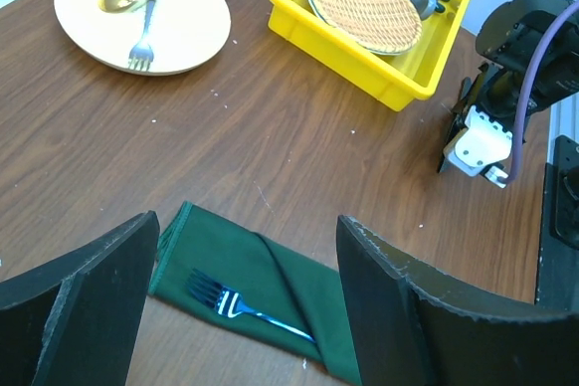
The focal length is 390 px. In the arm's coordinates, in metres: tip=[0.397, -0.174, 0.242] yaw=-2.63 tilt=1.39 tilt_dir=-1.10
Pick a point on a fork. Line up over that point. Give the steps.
Fork: at (211, 292)
Spot straight below the gripper: (189, 317)
Offset right in the picture ≈ 0.017 m
Offset up in the picture ≈ 0.020 m
Picture right, in the arm's axes = (cos(yaw), sin(yaw)) = (cos(-2.63), sin(-2.63)) = (-0.872, -0.490)
Picture up, in the arm's axes = (-sin(yaw), cos(yaw)) = (0.490, -0.872)
Move = offset right × picture right + offset up × picture up = 0.017 × (-0.872, -0.490) + 0.020 × (0.490, -0.872) = (-0.005, -0.026) m
Goal = tip + move = (0.397, -0.174) + (-0.005, -0.026) = (0.392, -0.200) m
Distance to move = √((-0.005)² + (-0.026)²) = 0.026 m
Lined up to begin with (within 0.02 m)? 0.026 ≥ 0.02, so no
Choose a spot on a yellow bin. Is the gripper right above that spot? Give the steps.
Yellow bin: at (398, 79)
Spot straight below the gripper: (189, 317)
Offset right in the picture ≈ 0.222 m
Offset up in the picture ≈ 0.277 m
Picture right, in the arm's axes = (cos(yaw), sin(yaw)) = (cos(-2.63), sin(-2.63)) = (-0.872, -0.490)
Picture up, in the arm's axes = (-sin(yaw), cos(yaw)) = (0.490, -0.872)
Move = offset right × picture right + offset up × picture up = 0.222 × (-0.872, -0.490) + 0.277 × (0.490, -0.872) = (-0.058, -0.350) m
Goal = tip + move = (0.397, -0.174) + (-0.058, -0.350) = (0.339, -0.524) m
Distance to move = √((-0.058)² + (-0.350)²) = 0.355 m
Lined up (within 0.02 m)? 0.355 ≥ 0.02, so no
